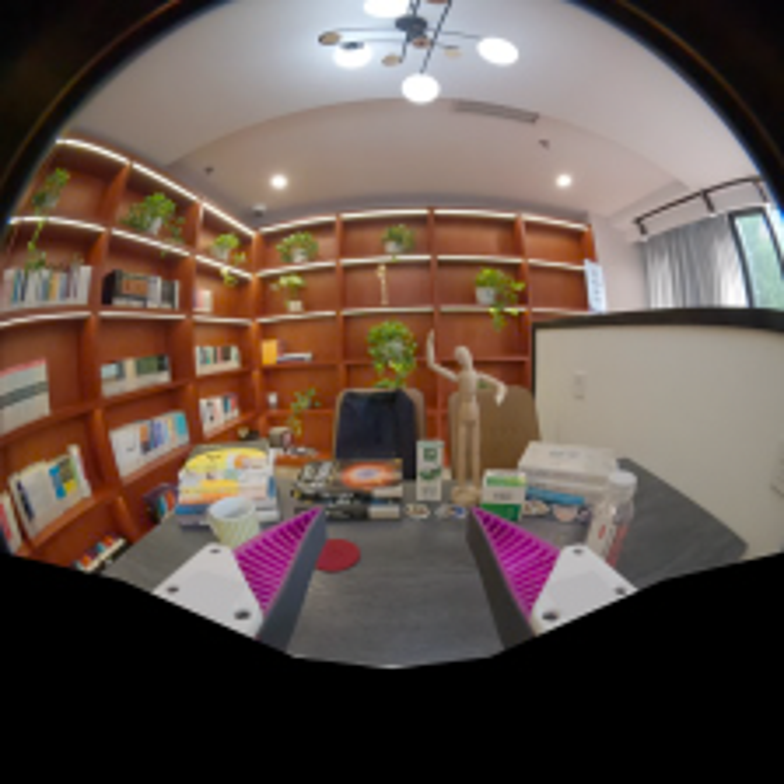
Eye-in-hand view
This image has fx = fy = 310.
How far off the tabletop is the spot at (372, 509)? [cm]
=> 2.3
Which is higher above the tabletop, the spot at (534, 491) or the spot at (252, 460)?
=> spot at (252, 460)
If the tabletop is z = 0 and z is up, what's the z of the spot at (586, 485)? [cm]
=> 4.8
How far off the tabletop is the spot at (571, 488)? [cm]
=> 3.8
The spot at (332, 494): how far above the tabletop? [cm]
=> 3.6
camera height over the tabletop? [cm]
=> 33.8
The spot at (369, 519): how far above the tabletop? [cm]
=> 0.0
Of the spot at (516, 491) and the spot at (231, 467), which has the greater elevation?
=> spot at (231, 467)
